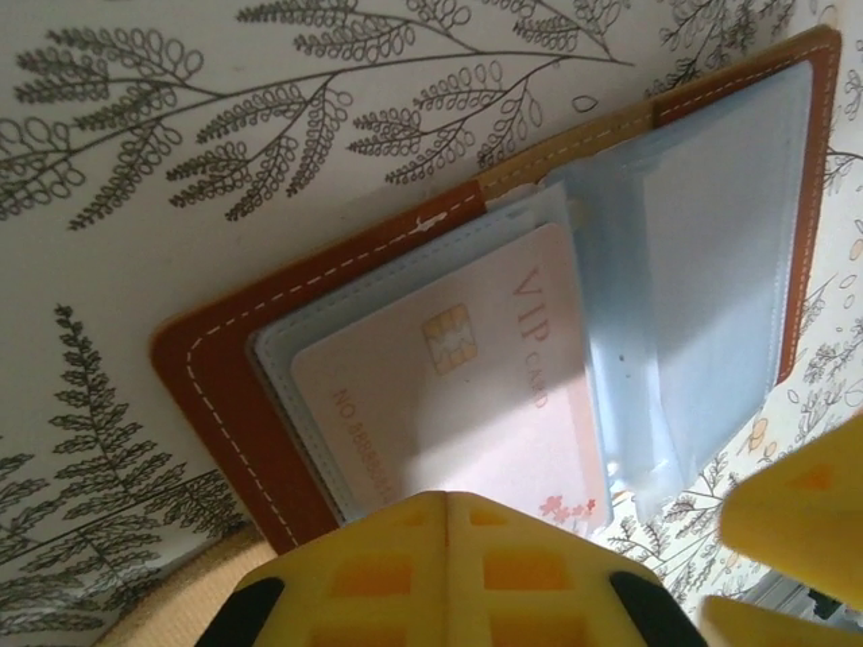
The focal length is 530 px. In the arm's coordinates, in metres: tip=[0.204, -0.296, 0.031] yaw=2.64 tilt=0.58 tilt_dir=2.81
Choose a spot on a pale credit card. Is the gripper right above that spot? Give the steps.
Pale credit card: at (453, 390)
Spot straight below the gripper: (424, 494)
Gap right in the picture ~ 0.007 m
Gap up in the picture ~ 0.021 m
Picture right, in the arm's axes = (cos(yaw), sin(yaw)) = (cos(2.64), sin(2.64)) = (-0.877, 0.481)
Picture up, in the arm's axes = (-sin(yaw), cos(yaw)) = (-0.481, -0.877)
Move = gap right * picture right + gap up * picture up = 0.007 * (-0.877, 0.481) + 0.021 * (-0.481, -0.877) = (-0.016, -0.015) m
Goal = tip + move = (0.204, -0.296) + (-0.016, -0.015) = (0.188, -0.311) m
Distance to move = sqrt((-0.016)**2 + (-0.015)**2) = 0.022 m
Lined up (within 0.02 m)? 0.022 >= 0.02, so no
